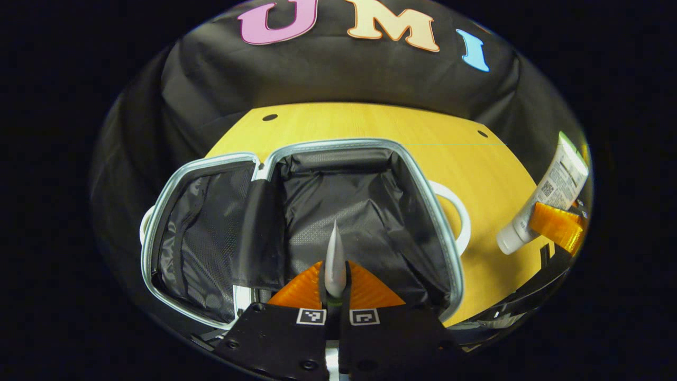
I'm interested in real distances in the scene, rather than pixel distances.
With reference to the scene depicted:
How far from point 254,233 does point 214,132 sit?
2.372 ft

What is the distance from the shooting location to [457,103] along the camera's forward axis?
47.1 cm

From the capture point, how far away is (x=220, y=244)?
0.187 metres

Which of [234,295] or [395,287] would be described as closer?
[234,295]

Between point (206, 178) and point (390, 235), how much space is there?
34.9cm

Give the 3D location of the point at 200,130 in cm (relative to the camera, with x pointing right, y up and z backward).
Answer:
(-63.0, 32.8, -53.2)

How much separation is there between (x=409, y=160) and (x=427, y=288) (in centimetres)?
20.8

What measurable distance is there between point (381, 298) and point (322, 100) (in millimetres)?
663

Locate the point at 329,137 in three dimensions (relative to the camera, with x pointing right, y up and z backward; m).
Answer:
(-0.021, 0.159, -0.401)

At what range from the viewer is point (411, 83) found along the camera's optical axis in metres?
0.444

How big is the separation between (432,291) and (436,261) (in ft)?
0.153

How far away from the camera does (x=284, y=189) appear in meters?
0.273

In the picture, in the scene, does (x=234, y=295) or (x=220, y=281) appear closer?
(x=234, y=295)

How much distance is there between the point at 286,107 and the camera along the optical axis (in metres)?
0.543

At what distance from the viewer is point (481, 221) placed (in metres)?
0.244

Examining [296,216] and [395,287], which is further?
[296,216]

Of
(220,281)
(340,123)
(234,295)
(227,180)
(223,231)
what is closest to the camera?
(234,295)

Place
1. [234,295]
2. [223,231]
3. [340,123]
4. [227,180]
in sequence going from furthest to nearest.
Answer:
[340,123] → [227,180] → [223,231] → [234,295]

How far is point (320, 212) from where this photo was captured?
0.818 ft

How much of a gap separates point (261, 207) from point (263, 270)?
0.280ft

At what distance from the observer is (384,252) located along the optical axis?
0.211m

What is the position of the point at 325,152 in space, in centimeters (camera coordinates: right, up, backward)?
(-2.1, 7.7, -27.1)

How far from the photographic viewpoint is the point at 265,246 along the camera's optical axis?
0.566 ft
